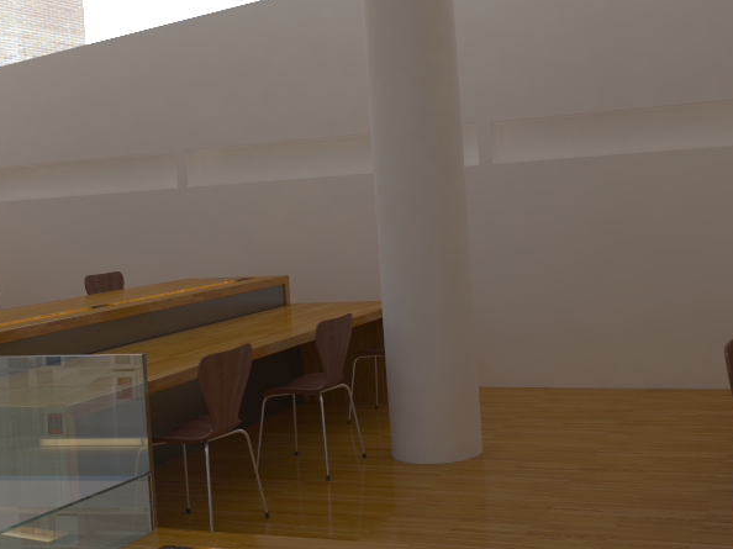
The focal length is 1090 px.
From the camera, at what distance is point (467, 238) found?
200 inches

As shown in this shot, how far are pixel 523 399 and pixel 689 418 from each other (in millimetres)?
1080

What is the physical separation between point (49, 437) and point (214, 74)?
430cm

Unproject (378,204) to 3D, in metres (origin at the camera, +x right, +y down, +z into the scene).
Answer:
(0.05, -0.33, 5.07)

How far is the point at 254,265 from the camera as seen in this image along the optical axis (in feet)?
24.4

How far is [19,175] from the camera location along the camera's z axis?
8430 mm

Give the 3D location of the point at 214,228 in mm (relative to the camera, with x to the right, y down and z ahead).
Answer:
(-1052, -316, 7537)

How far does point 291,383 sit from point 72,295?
340 cm

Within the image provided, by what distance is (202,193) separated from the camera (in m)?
7.55

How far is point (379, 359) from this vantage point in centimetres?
657

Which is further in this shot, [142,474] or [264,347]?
[264,347]

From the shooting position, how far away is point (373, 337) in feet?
21.5

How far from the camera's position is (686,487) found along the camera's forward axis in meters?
4.36

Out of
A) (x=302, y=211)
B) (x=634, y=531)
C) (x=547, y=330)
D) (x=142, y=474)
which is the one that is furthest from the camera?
(x=302, y=211)

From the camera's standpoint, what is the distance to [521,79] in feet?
21.7

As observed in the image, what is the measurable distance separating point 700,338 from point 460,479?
7.50 ft

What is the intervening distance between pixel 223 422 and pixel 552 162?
3.22 meters

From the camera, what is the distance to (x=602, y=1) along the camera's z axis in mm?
6379

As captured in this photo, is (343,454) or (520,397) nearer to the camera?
(343,454)

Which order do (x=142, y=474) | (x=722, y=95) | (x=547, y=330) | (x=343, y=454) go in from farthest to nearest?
(x=547, y=330) > (x=722, y=95) > (x=343, y=454) > (x=142, y=474)

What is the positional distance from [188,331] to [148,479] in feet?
7.16

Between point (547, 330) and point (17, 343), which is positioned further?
point (547, 330)

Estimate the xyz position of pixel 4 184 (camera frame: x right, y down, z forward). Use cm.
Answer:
(-283, -70, 849)
